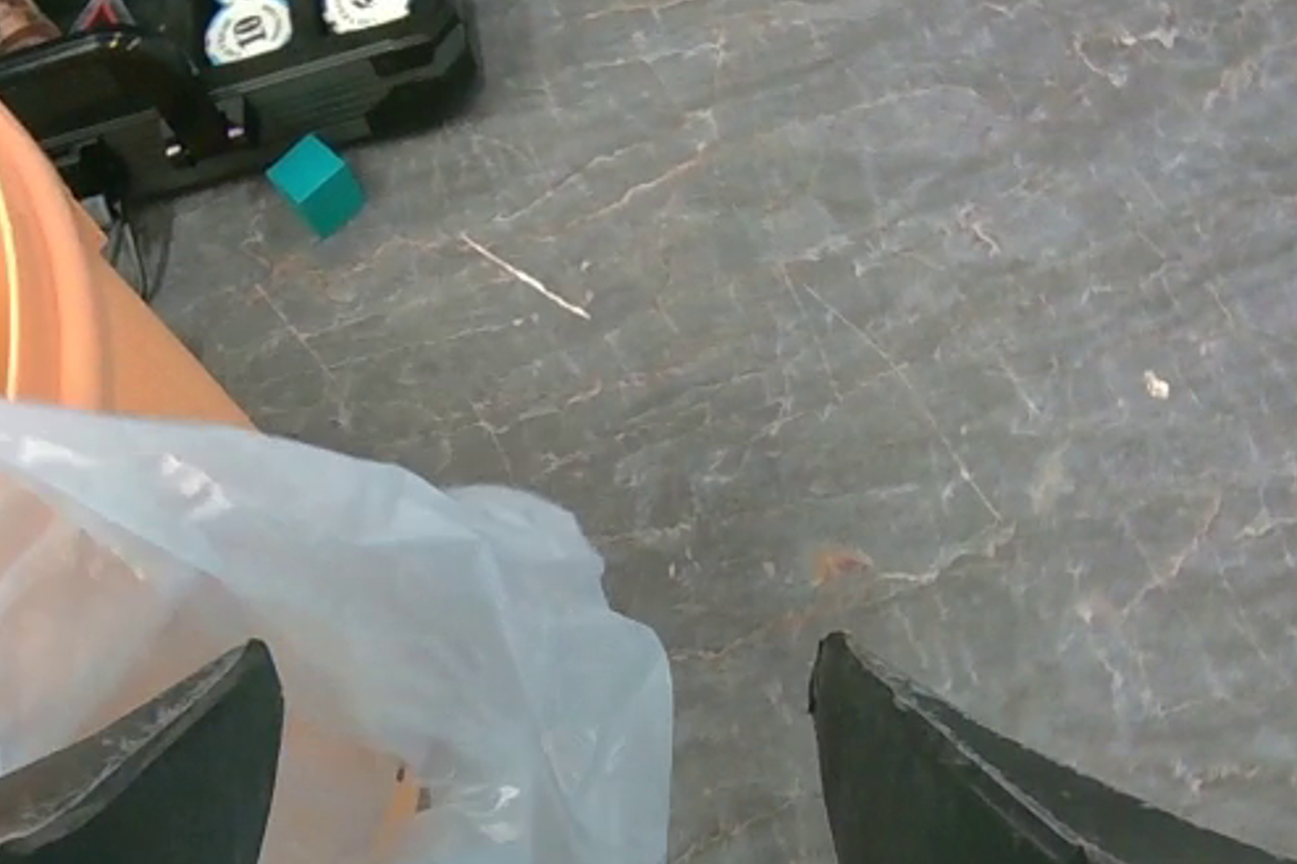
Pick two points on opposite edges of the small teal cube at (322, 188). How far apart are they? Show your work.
True span: about 3.5 cm
Edge pixels: (290, 150), (349, 220)
Apparent span = sqrt((349 - 290)^2 + (220 - 150)^2) = 92 px
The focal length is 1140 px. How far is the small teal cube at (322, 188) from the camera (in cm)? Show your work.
Depth = focal length * true span / apparent span = 1140 * 3.5 / 92 = 43.4 cm
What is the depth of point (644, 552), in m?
0.397
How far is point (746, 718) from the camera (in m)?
0.370
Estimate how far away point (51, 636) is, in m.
0.145
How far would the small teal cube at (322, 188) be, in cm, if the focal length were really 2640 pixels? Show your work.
Depth = focal length * true span / apparent span = 2640 * 3.5 / 92 = 100.4 cm
